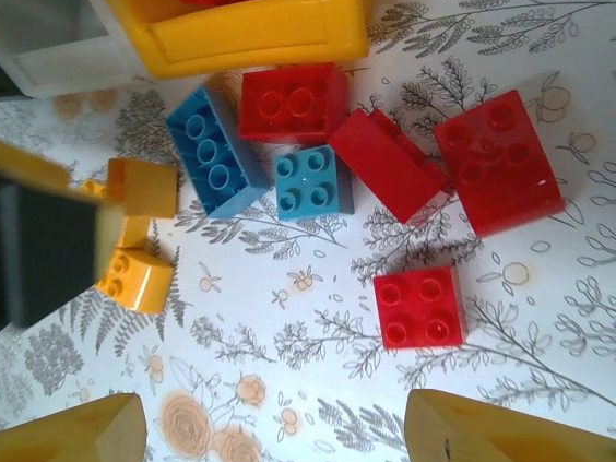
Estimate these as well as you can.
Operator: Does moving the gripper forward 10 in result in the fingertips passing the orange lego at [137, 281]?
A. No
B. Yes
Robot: B
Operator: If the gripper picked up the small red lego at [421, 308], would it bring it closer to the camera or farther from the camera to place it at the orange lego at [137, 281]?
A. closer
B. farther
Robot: B
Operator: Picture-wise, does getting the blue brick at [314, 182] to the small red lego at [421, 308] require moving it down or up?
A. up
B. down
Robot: B
